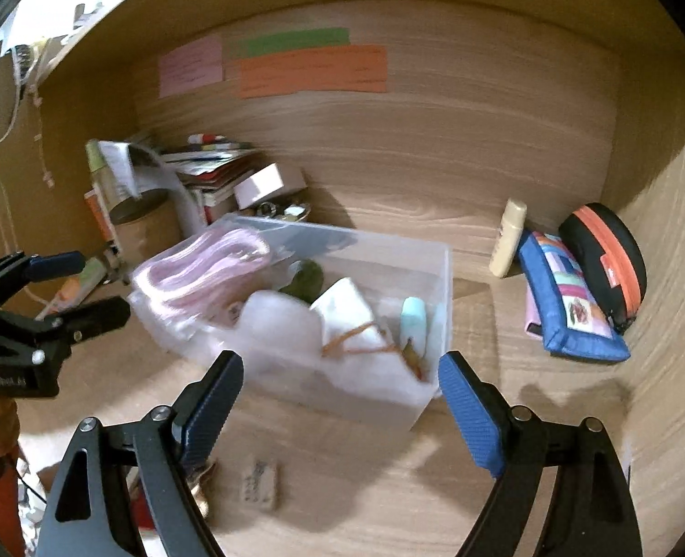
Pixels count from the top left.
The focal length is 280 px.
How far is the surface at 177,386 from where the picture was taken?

About 21.3 cm.

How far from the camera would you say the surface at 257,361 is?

About 18.2 cm.

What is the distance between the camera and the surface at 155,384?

About 21.2 cm.

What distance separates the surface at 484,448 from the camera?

About 6.4 cm.

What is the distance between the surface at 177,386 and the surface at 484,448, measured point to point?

About 24.8 cm.

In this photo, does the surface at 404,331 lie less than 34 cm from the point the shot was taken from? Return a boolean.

True

